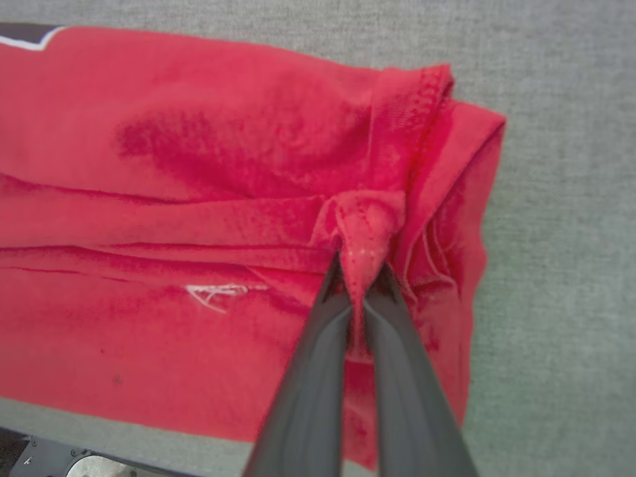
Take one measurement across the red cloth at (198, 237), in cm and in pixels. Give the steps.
Actual size ≈ 12.8 cm
Opposite edges: (177, 430), (221, 41)
Size in pixels = sqrt((221 - 177)^2 + (430 - 41)^2) = 391 px
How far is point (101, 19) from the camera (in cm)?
11.2
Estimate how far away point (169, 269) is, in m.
0.107
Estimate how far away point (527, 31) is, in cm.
10.0
